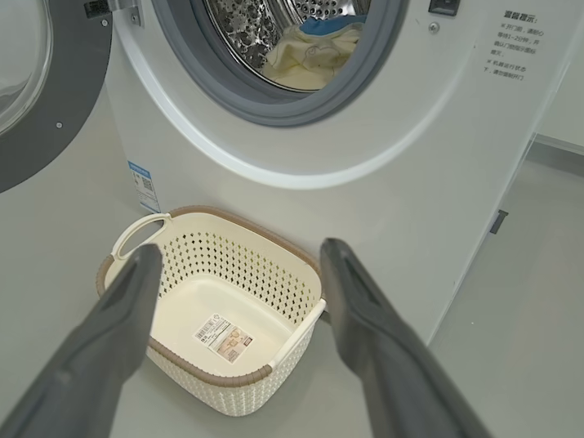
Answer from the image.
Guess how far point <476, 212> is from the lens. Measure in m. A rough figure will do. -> It's roughly 0.40 m from the lens.
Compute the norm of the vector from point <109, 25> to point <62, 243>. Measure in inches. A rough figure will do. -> 18 in
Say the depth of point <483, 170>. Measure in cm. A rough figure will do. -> Close to 37 cm.
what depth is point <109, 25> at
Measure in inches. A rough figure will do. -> Maybe 20 in.
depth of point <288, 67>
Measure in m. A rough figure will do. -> Point <288, 67> sits about 0.59 m away.
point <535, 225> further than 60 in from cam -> No
